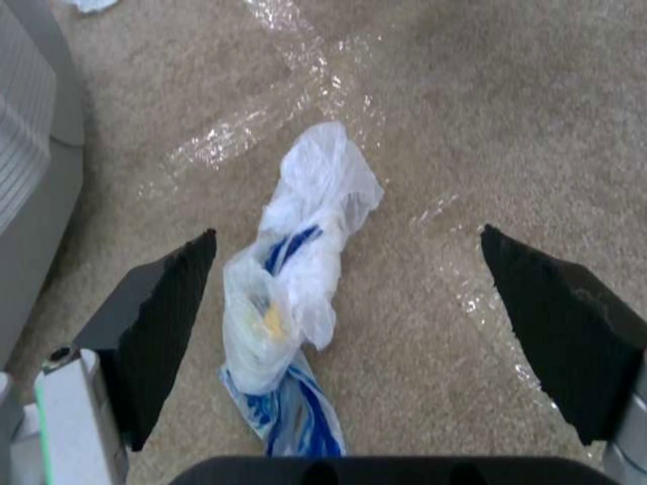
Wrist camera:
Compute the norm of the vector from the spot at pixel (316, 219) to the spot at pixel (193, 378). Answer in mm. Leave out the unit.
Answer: 110
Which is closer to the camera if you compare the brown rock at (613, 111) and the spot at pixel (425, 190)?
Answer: can't see any brown rock
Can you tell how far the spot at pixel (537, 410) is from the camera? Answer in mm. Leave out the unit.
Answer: 179
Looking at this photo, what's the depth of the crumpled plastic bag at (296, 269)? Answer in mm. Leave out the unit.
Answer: 183
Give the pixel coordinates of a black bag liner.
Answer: no black bag liner visible
